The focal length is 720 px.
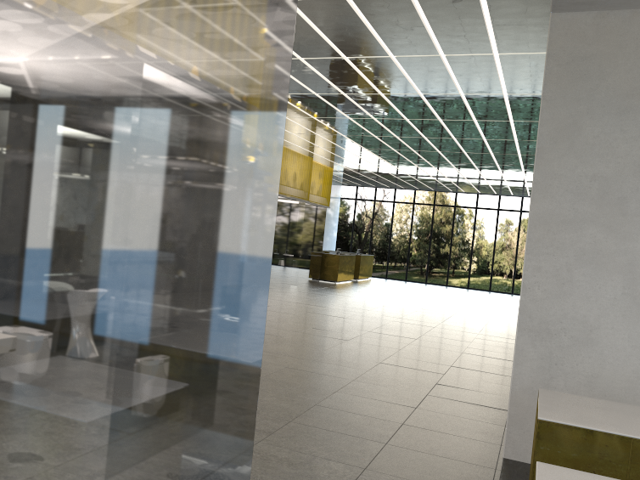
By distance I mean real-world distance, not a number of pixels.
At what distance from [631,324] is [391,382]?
493 centimetres

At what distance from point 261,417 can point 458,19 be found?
668 centimetres

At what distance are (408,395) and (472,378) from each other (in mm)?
2963

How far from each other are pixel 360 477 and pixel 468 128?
1614 cm

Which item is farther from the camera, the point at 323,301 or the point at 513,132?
the point at 323,301

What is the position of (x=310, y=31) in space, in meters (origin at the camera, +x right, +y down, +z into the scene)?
(-0.17, -3.56, 12.75)

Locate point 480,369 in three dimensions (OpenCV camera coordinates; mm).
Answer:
(3171, 2681, 16388)

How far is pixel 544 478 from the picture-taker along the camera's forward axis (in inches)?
190

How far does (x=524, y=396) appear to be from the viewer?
9615mm

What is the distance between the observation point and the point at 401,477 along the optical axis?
26.7 ft

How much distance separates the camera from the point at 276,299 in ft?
86.5

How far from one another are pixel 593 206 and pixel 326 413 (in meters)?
4.21

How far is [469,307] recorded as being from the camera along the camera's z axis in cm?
3318

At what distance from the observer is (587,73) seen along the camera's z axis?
951 cm

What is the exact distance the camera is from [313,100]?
1935 cm

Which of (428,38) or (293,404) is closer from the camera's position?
(293,404)

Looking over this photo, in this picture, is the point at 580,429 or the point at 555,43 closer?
the point at 580,429

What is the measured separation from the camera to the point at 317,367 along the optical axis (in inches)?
549

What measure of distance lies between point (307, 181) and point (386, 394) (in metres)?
21.9

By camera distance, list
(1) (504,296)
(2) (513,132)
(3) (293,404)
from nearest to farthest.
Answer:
(3) (293,404) < (2) (513,132) < (1) (504,296)

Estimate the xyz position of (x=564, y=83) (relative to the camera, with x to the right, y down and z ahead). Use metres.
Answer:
(2.77, -1.85, 9.57)

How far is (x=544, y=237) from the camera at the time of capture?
959cm

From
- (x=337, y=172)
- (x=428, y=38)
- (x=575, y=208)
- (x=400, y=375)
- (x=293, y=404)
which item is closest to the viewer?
(x=575, y=208)
